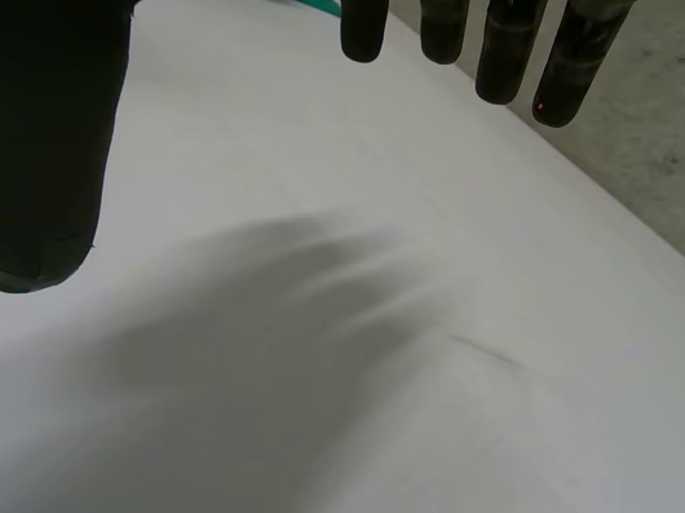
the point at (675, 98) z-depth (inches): 23.6
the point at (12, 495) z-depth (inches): 4.8
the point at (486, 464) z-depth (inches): 7.9
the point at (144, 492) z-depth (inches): 5.4
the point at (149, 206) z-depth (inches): 8.3
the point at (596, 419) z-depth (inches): 10.3
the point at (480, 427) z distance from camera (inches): 8.5
